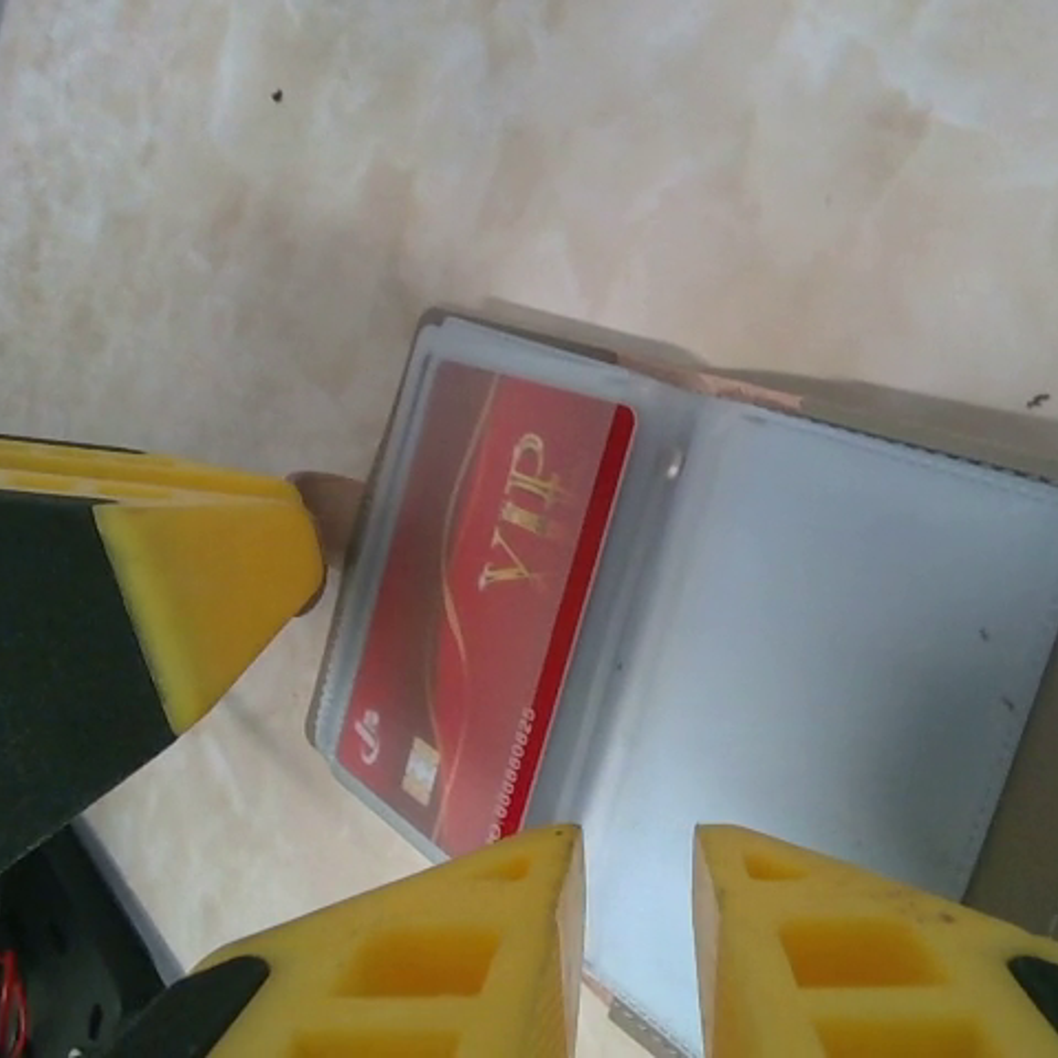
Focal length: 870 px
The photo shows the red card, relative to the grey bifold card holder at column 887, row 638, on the left.
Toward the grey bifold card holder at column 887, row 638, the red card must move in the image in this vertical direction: down.
